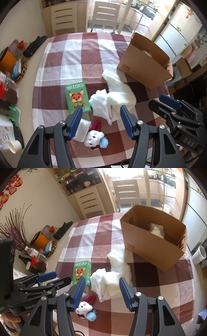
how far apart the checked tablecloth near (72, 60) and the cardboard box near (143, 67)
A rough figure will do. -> 373 millimeters
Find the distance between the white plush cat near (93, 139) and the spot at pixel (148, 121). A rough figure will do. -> 276 millimeters
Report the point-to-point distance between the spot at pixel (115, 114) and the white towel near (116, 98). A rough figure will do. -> 65 millimeters
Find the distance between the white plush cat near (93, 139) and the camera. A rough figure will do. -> 226 millimeters
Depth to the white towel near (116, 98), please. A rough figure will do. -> 315 millimeters
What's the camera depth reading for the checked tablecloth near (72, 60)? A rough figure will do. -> 413 millimeters
